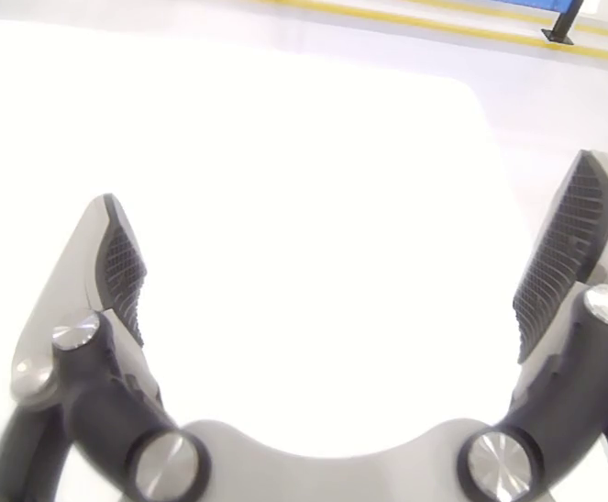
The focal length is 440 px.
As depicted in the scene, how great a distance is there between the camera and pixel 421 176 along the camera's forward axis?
407 mm

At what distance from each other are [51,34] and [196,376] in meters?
0.441

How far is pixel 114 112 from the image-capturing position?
41.9 cm

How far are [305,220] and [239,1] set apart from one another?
1884 mm

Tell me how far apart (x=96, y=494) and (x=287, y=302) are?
0.145 metres

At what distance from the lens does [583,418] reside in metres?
0.068

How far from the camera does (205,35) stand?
1.671m

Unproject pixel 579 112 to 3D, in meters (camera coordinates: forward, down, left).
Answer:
(1.639, -0.551, -1.126)

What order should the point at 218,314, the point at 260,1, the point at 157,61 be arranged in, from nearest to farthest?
the point at 218,314 < the point at 157,61 < the point at 260,1

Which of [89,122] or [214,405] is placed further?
[89,122]

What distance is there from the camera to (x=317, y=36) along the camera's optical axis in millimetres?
1761

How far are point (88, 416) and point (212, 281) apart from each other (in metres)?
0.250

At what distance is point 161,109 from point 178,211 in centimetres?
13.3

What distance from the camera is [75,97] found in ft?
1.400

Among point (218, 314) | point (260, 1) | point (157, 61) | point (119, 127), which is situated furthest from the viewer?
point (260, 1)

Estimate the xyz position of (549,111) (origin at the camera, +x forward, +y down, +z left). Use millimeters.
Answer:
(1629, -548, -988)

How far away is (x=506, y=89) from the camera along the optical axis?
5.533ft

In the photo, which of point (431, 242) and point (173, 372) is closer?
point (173, 372)

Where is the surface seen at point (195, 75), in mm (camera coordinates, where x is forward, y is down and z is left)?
(465, -188, 120)

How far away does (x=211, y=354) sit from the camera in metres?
0.295

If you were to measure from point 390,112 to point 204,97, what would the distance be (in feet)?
0.647

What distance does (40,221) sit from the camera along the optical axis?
1.121 feet

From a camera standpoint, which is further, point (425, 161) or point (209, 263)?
point (425, 161)
